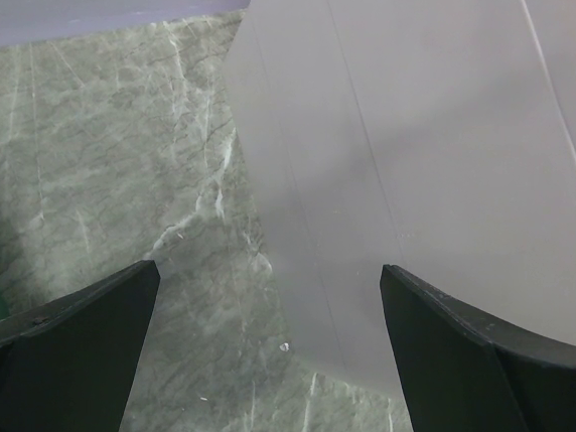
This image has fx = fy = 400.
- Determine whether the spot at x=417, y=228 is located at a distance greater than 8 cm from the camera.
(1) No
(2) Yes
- 2
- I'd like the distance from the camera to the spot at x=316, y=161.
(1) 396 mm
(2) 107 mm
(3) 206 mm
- 3
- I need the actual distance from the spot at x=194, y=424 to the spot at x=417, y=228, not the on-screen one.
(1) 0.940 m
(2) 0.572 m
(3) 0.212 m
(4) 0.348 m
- 3
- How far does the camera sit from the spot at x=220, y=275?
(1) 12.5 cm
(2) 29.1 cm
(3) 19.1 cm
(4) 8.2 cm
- 2
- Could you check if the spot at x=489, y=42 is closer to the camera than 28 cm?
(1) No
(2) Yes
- 2
